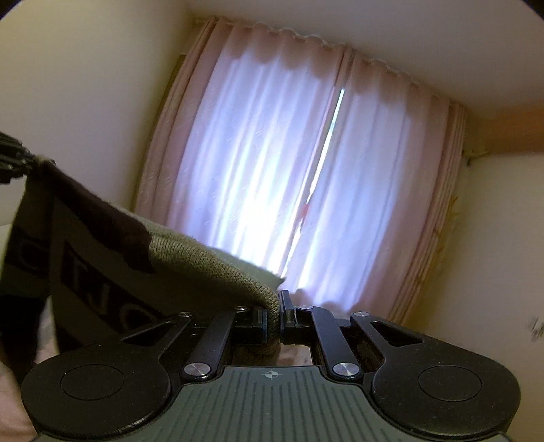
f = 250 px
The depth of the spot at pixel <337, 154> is 1.89 m.
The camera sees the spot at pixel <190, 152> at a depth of 1.87 m.
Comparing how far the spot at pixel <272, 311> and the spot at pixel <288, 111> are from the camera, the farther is the spot at pixel <288, 111>.
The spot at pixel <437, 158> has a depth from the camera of 1.87 m.
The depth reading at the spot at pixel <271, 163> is 1.92 m.
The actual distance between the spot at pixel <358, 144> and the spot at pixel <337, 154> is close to 0.20 m.
